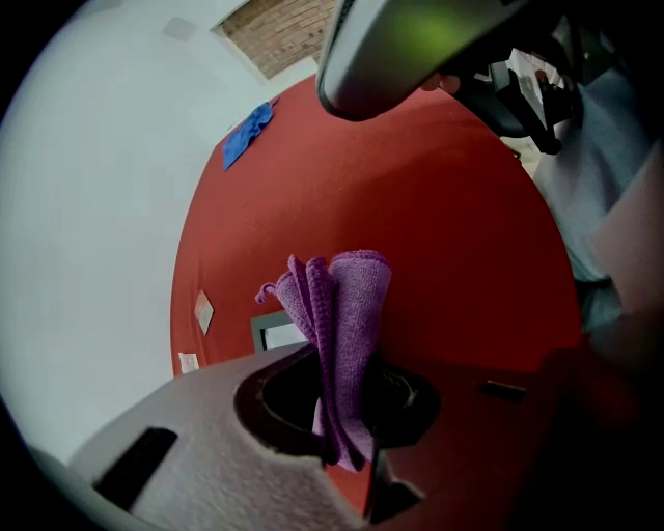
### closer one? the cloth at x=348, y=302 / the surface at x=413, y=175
the cloth at x=348, y=302

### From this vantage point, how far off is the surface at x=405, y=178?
about 145 mm

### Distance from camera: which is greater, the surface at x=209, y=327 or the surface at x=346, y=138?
the surface at x=209, y=327

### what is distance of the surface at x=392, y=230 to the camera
about 139 mm

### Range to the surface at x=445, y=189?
about 125 mm

